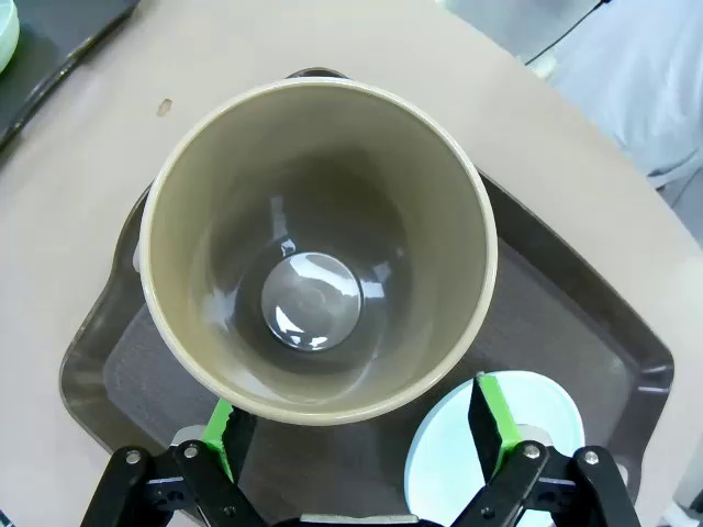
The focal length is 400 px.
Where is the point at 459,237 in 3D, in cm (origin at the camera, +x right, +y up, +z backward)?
(2.9, 0.9, -10.4)

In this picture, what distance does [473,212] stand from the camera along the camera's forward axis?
0.096m

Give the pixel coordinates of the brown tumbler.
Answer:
[319, 240]

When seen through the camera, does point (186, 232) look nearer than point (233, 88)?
Yes

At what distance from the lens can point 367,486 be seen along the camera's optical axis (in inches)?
9.18

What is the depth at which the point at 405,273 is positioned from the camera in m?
0.139

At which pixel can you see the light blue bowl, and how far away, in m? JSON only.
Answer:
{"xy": [538, 406], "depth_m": 0.200}

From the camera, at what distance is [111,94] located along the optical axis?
25.8cm

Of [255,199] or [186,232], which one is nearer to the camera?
[186,232]

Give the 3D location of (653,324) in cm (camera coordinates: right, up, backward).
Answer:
(26.8, -4.8, -28.4)

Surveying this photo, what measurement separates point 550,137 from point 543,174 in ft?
0.128

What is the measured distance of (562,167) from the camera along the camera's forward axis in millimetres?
295

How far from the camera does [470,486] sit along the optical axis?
188 millimetres

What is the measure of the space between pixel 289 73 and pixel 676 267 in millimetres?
393

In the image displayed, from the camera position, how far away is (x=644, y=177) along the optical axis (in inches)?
12.15

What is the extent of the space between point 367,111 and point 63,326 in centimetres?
25.5

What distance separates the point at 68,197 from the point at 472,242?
28.6cm

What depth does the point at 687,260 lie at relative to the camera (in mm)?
302

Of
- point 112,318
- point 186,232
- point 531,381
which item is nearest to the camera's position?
point 186,232
